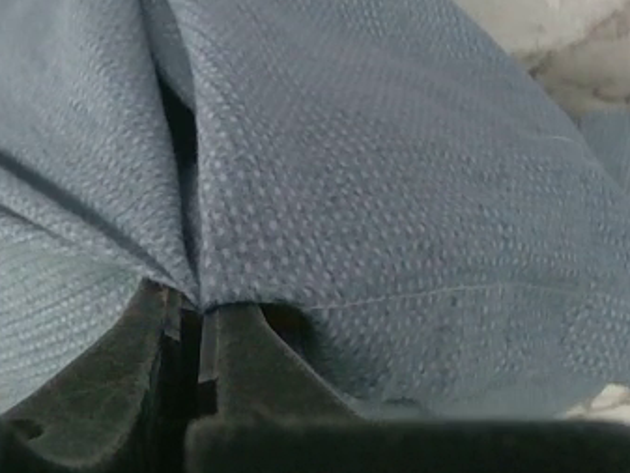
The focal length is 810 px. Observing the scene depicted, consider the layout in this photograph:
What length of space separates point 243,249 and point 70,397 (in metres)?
0.054

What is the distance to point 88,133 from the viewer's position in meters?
0.155

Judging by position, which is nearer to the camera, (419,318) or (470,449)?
(470,449)

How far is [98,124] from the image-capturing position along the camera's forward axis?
0.509ft

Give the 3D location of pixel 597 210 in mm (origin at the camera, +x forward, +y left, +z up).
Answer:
(197, -65, 7)

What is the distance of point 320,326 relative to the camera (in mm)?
136

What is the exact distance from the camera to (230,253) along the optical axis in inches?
5.15

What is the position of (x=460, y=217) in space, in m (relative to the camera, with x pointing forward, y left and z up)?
(0.163, -0.028, 0.004)

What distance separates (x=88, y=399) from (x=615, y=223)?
15.2cm

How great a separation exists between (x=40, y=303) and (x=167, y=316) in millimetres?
58

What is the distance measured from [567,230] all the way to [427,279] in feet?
0.163

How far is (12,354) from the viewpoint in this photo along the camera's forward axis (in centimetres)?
16.1

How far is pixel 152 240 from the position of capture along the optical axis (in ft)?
0.446

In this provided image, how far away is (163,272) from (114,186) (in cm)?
2.3

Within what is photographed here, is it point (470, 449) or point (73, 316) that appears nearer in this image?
point (470, 449)

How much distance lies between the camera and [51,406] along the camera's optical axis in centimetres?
7.9

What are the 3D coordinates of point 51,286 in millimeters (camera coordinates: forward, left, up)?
(153, 51, -10)

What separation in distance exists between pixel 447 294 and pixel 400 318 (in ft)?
0.040

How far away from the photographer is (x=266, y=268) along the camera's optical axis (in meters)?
0.132

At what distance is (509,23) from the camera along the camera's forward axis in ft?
1.246
